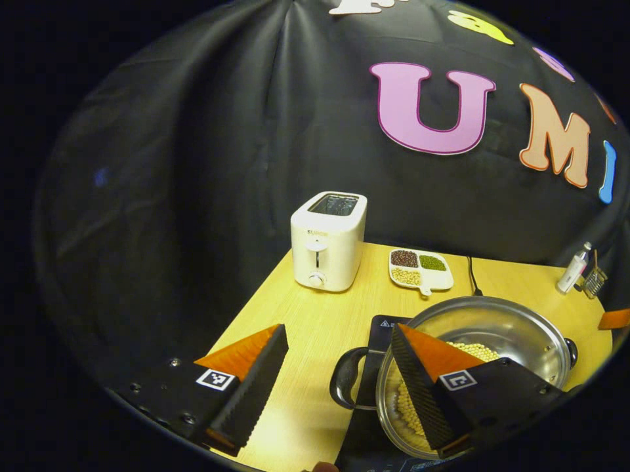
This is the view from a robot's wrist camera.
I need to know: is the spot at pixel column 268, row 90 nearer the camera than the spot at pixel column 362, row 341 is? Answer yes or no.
no
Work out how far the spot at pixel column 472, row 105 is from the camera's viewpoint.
approximately 28.8 cm
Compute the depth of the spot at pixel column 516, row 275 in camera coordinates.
approximately 39.8 cm
